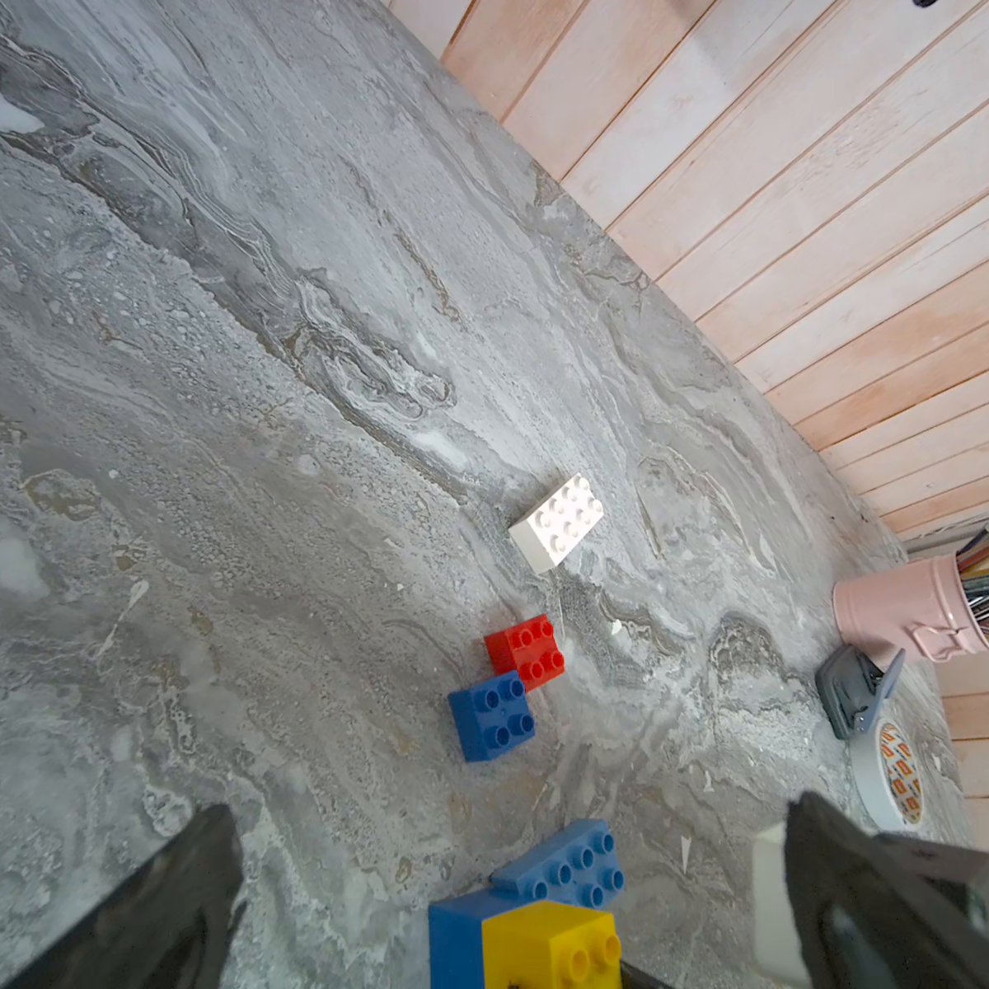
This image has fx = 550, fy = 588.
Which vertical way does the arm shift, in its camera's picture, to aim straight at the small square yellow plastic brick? down
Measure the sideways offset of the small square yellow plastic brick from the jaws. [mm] right 13 millimetres
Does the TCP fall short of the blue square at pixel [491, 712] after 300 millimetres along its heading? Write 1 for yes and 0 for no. 0
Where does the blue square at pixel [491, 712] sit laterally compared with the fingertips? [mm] left 10 millimetres
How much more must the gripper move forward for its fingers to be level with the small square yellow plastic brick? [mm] approx. 40 millimetres
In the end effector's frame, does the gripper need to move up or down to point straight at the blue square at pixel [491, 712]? down
